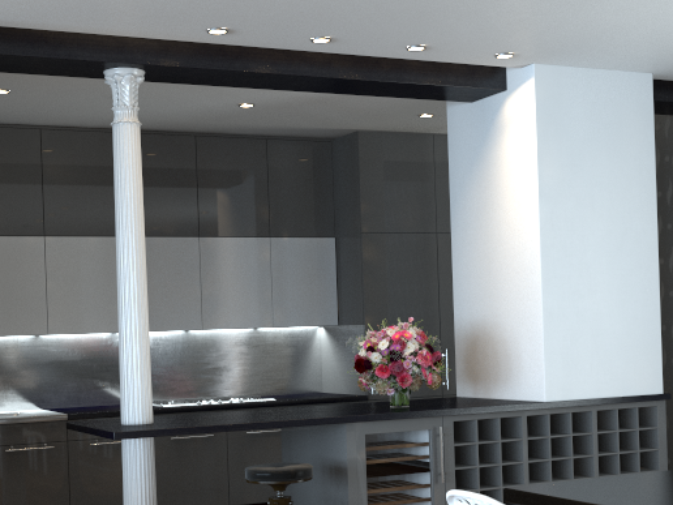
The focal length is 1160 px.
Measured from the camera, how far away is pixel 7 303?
825 centimetres

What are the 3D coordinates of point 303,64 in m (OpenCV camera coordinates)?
(-0.19, -1.08, 6.79)

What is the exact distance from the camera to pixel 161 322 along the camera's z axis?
28.7 ft

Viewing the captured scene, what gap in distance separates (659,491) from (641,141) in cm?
349

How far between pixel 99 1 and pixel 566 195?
3.17m

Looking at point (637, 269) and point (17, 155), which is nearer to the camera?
point (637, 269)

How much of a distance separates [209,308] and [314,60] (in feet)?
9.04

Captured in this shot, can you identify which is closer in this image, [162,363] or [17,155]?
[17,155]

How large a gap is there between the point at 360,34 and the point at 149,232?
307 cm

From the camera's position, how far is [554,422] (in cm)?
731

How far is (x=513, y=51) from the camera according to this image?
6859 mm

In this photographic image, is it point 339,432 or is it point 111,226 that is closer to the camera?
point 339,432

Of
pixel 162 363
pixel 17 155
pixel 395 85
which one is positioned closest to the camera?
pixel 395 85

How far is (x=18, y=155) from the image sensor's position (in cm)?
837

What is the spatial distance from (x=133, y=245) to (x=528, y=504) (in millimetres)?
2784

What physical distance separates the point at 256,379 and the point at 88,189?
211 centimetres

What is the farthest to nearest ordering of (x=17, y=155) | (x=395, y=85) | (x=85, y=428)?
(x=17, y=155) > (x=395, y=85) > (x=85, y=428)

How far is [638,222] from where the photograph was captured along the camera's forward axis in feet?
24.5

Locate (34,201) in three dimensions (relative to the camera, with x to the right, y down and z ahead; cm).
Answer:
(-219, -37, 840)

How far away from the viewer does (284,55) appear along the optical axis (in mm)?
6740

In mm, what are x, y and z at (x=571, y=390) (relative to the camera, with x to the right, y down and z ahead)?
(1452, 855, 7140)

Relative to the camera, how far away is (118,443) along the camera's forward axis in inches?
317

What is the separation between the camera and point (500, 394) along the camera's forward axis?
746 centimetres
